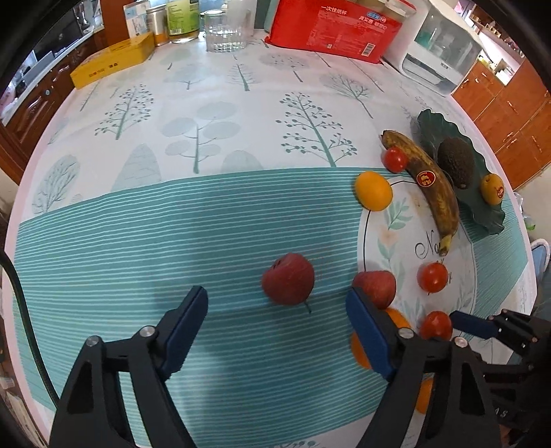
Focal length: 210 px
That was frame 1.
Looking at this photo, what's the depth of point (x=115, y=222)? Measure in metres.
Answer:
About 0.143 m.
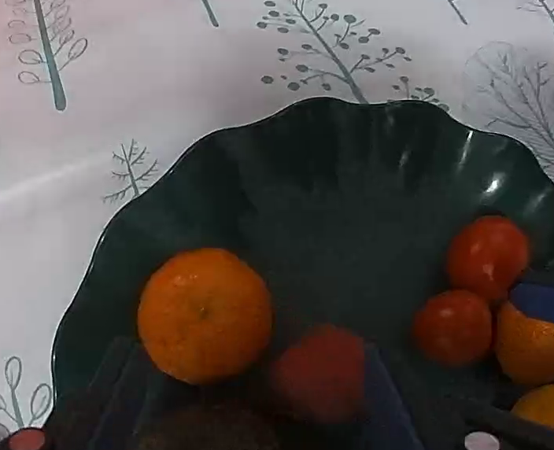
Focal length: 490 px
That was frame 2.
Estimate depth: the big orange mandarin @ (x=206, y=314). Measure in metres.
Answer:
Close to 0.149 m.
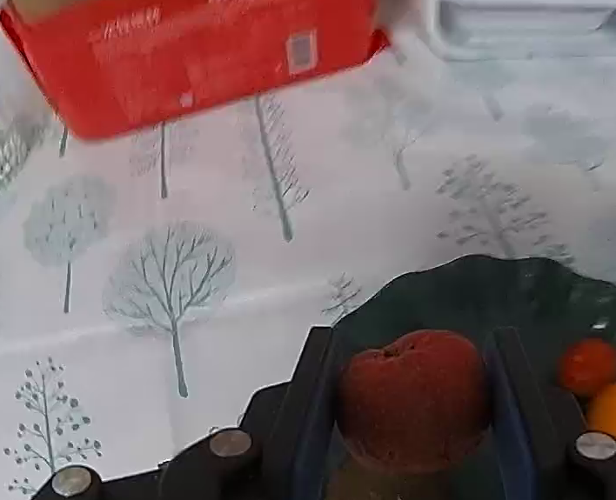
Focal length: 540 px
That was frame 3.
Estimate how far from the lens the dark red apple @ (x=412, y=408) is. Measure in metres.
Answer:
I'd say 0.096 m.
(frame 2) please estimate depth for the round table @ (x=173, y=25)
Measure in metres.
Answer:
It's about 0.238 m away.
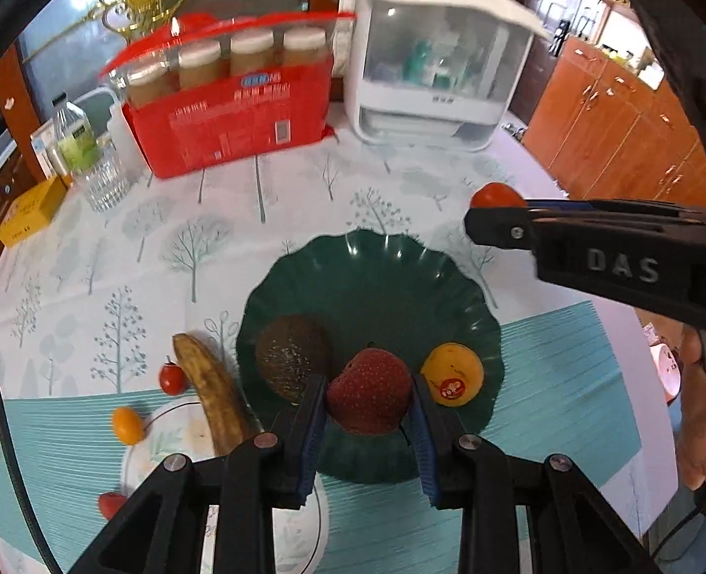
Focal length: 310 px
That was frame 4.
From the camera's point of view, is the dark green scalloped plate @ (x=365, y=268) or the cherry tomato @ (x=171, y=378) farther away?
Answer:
The dark green scalloped plate is further away.
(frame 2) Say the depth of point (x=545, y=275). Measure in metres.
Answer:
0.137 m, roughly.
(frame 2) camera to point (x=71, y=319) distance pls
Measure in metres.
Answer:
Depth: 0.157 m.
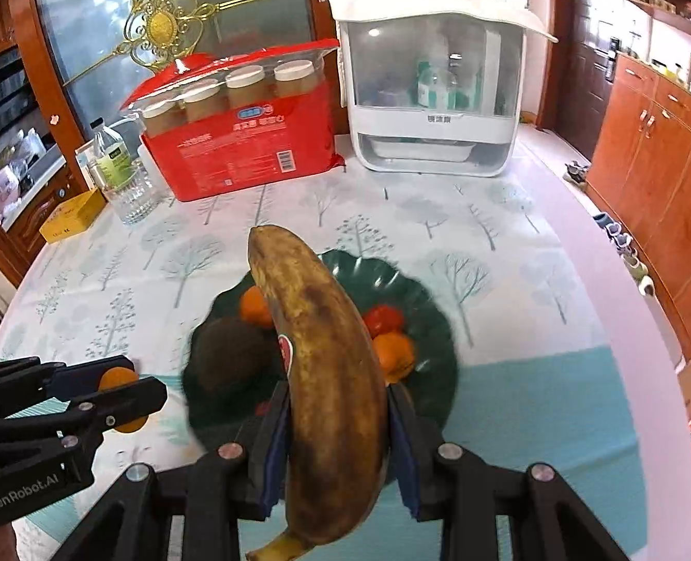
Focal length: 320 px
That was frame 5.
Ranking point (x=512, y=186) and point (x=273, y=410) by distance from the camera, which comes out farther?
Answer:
I'd go with point (x=512, y=186).
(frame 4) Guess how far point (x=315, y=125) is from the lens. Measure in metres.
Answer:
Its depth is about 0.415 m.
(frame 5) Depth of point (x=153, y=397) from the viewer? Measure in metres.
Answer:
Estimated at 0.128 m.
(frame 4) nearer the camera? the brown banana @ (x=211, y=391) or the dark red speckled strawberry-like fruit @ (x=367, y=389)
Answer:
The dark red speckled strawberry-like fruit, I think.
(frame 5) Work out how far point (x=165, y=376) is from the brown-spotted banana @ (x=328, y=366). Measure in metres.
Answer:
I'd say 0.265 m.
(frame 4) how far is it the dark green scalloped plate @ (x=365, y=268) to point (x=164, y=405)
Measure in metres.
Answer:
They're about 0.243 m apart.
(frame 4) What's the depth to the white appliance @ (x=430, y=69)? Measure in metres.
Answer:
Its depth is about 0.347 m.
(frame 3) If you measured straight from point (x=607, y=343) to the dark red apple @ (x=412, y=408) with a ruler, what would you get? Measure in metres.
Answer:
~0.239 m
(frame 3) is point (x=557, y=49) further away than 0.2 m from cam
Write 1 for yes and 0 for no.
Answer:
1
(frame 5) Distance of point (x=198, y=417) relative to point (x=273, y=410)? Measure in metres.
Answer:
approx 0.182 m
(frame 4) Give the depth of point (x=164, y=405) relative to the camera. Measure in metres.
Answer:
Estimated at 0.233 m.
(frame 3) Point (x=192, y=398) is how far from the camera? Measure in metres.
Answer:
I'd say 0.312 m.
